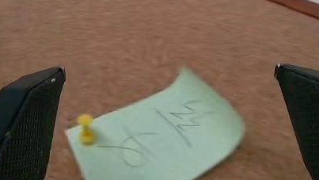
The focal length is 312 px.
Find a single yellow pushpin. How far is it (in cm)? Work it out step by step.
Position in the image: (85, 129)
Edges: (84, 113), (86, 144)
Span in the image = √((86 − 84)² + (144 − 113)²) = 31 px
Real span ≈ 1.4 cm
Depth = focal length × real span ÷ span in the image = 312 × 1.4 ÷ 31 = 14.1 cm
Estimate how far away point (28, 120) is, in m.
0.071
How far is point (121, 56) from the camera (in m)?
0.188
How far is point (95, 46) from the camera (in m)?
0.195
